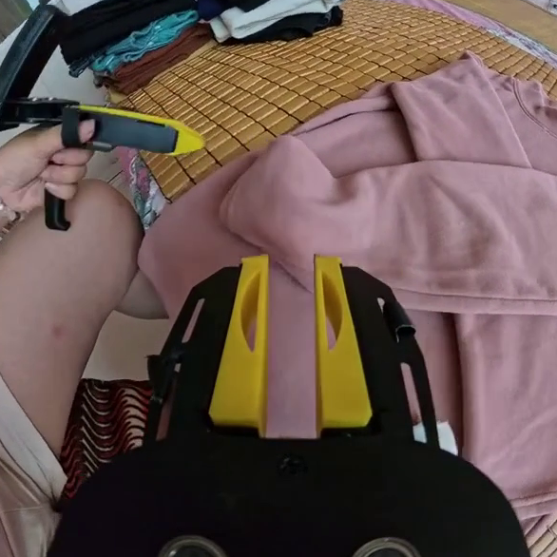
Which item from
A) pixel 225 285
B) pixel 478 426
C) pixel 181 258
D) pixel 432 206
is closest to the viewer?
pixel 225 285

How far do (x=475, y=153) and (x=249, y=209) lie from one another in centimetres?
27.5

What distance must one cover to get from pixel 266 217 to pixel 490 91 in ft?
1.31

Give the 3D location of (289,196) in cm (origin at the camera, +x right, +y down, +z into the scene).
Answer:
(1.0, -7.7, 24.3)

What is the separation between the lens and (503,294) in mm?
179

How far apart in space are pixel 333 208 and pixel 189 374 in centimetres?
20.5

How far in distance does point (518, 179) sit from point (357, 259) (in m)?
0.22

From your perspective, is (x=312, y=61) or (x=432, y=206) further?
(x=312, y=61)

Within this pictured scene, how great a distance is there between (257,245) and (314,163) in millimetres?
103

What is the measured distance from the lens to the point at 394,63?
1.181 ft

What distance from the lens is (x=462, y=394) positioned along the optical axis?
6.98 inches

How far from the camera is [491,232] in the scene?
0.650ft

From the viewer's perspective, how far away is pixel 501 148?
234mm

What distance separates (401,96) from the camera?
274mm

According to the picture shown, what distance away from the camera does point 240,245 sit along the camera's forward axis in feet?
0.91

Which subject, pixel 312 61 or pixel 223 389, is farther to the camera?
pixel 312 61

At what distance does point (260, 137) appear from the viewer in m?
0.34

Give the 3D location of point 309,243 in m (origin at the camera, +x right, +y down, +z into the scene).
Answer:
(0.028, -0.031, 0.236)

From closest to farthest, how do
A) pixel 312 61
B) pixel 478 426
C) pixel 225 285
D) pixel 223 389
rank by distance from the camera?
pixel 223 389 < pixel 225 285 < pixel 478 426 < pixel 312 61

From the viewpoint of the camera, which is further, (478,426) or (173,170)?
(173,170)

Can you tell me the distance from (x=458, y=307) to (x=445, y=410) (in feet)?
0.28

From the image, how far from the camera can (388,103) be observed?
0.958ft

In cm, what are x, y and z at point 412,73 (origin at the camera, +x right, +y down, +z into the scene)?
(23.6, -35.9, 34.5)
